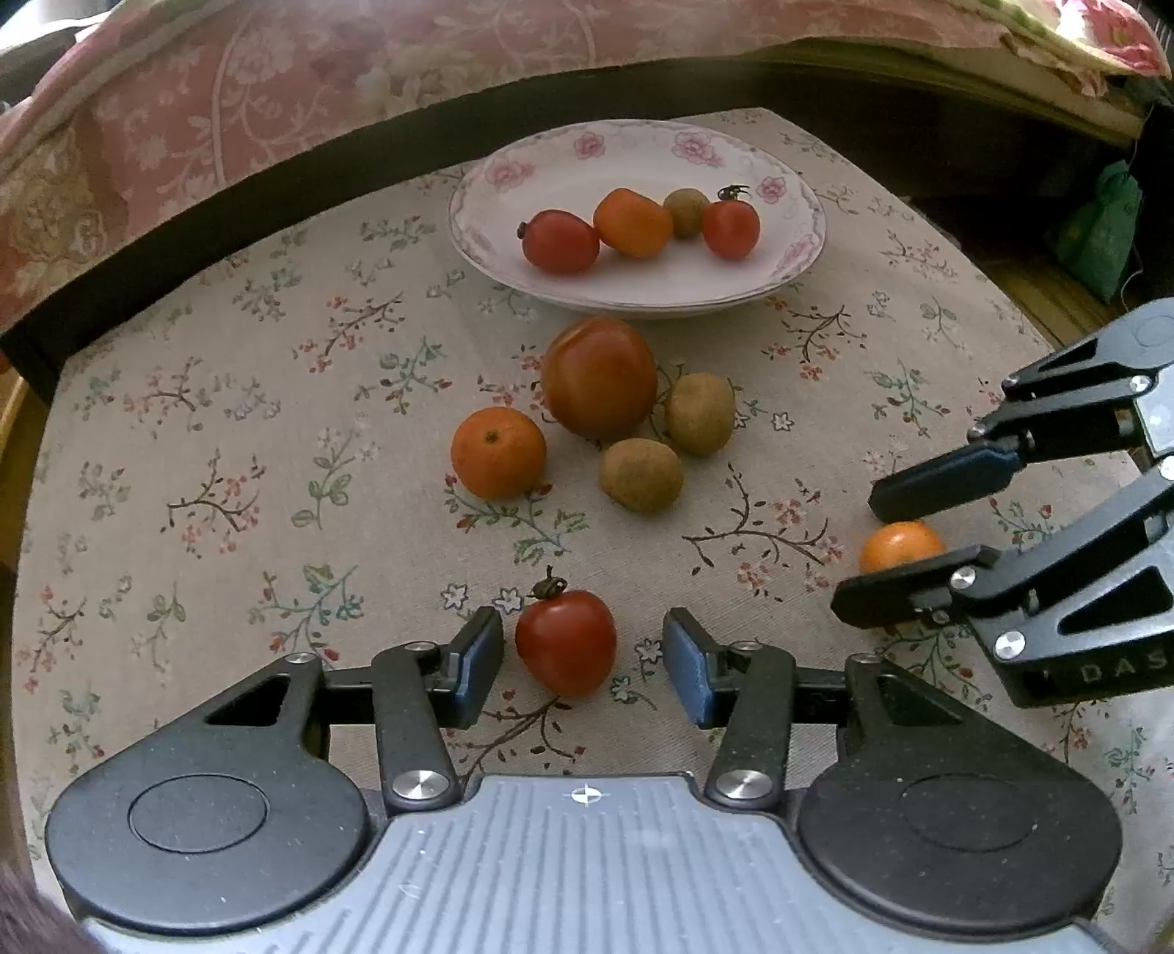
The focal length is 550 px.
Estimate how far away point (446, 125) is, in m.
0.286
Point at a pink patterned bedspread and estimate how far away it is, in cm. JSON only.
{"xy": [344, 67], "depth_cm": 23.0}
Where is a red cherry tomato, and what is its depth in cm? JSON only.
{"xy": [564, 637], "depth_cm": 14.4}
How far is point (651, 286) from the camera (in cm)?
24.0
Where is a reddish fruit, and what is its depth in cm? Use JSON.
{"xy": [731, 227], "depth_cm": 22.8}
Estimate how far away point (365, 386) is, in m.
0.224
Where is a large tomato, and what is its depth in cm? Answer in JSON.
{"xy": [596, 369], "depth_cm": 17.8}
